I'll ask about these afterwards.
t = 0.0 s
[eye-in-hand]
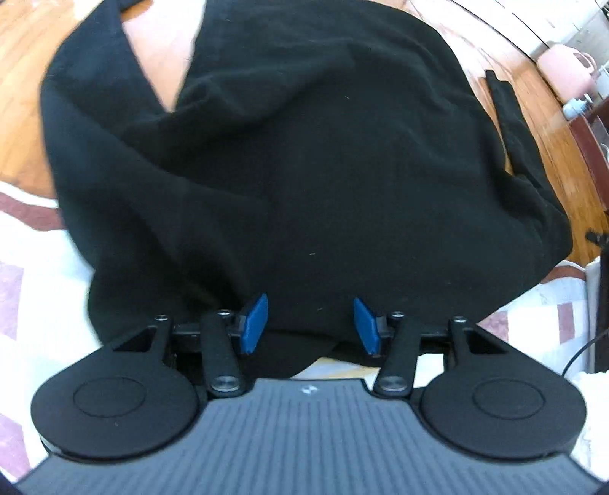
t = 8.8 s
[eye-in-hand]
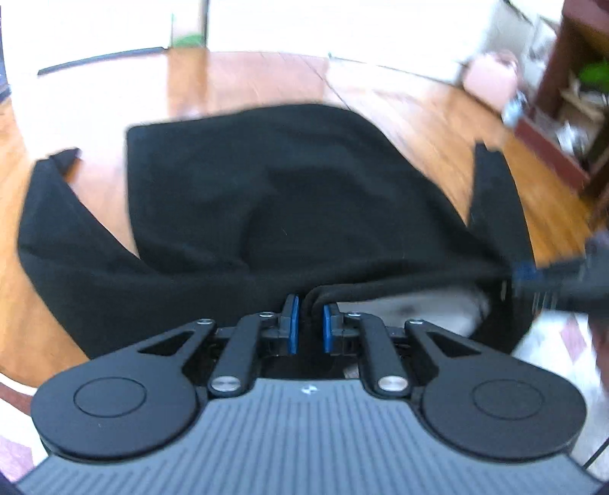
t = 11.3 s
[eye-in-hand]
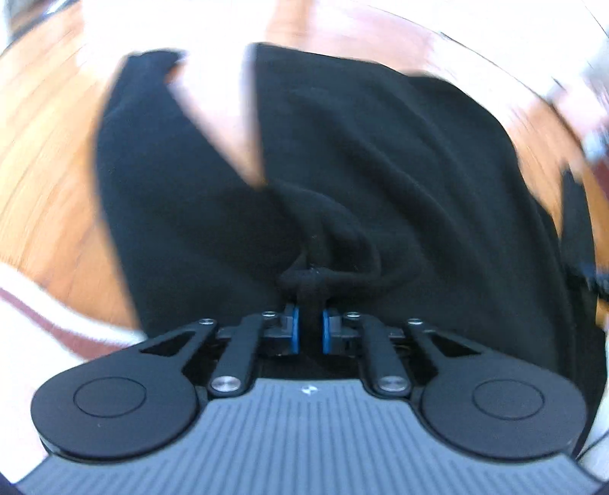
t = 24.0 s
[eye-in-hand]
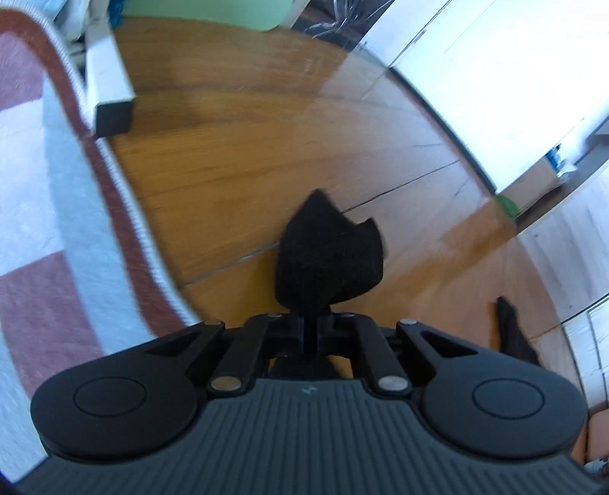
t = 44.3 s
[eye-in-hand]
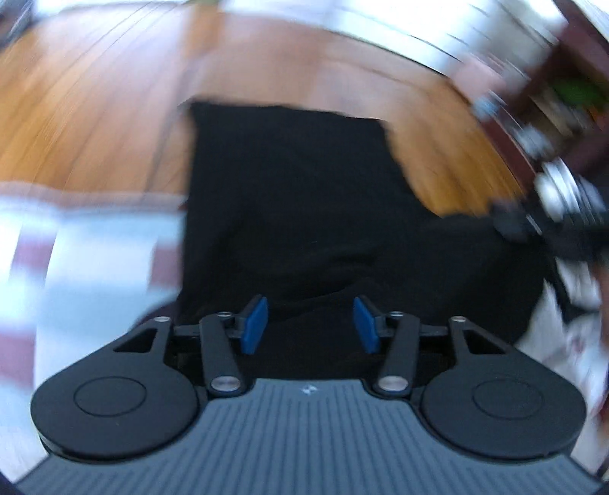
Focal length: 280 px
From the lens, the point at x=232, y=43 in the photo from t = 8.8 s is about 81 cm away.
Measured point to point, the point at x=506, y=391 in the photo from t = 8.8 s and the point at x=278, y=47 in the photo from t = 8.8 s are 114 cm apart.
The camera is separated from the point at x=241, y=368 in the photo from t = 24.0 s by 7 cm.
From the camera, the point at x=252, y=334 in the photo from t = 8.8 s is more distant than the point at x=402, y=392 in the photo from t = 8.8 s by 3 cm.
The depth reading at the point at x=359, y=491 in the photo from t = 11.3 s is 4 cm.
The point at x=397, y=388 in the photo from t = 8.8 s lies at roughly 6 cm from the camera.
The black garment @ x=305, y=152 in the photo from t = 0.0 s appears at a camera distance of 18 cm.
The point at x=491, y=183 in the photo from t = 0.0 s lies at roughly 22 cm from the camera.
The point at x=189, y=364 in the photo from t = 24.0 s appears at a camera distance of 7 cm.
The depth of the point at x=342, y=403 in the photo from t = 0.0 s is 6 cm.
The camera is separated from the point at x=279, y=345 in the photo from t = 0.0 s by 17 cm.
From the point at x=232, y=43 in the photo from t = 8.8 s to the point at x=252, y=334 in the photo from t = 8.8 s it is 109 cm.
